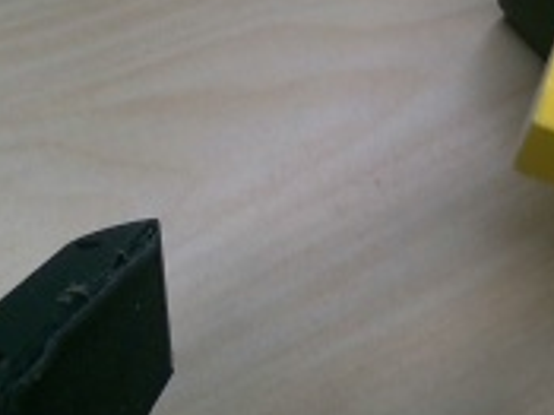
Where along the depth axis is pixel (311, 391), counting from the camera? 128 mm
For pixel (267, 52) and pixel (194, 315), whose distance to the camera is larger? pixel (267, 52)
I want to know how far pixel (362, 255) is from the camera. 139 mm
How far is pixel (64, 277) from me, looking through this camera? 82 mm
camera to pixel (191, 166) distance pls 151 mm
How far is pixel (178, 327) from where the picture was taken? 135 mm
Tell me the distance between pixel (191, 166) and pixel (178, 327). 36 mm
